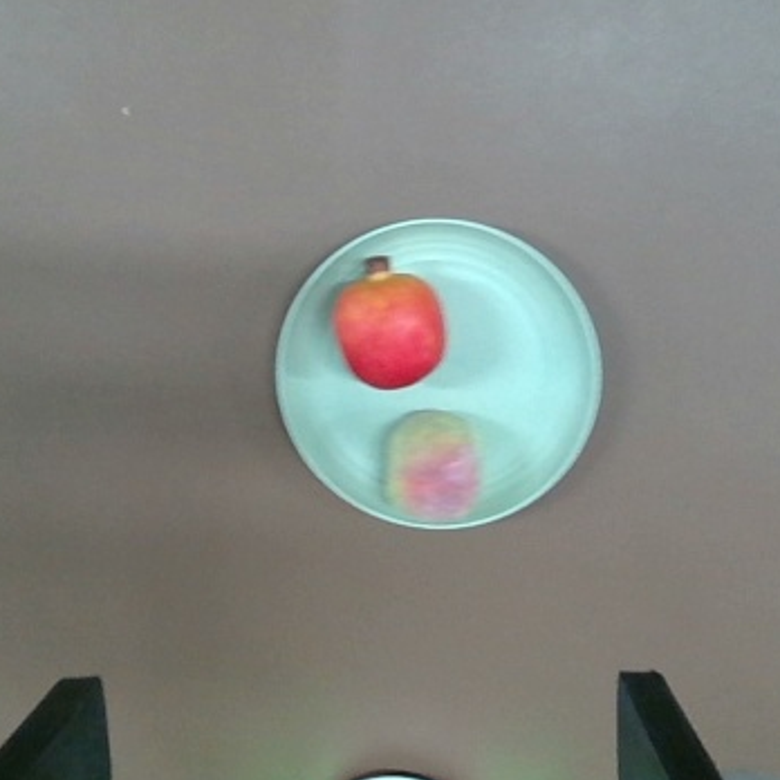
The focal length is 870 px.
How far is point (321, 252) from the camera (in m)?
0.62
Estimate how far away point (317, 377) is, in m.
0.63
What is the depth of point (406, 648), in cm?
69.7
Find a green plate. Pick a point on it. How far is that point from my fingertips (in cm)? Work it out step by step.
Where the fingertips would meet: pixel (363, 691), depth ~ 16.4 cm
Green plate: pixel (521, 373), depth ~ 62.3 cm
Ahead = object depth - fingertip depth = 62.3 - 16.4 = 45.9 cm
Right of the fingertips ~ 8.3 cm
Down from the fingertips ~ -6.1 cm
Straight-line distance = sqrt(ahead**2 + right**2 + down**2) = sqrt(45.9**2 + 8.3**2 + (-6.1)**2) = 47.0 cm
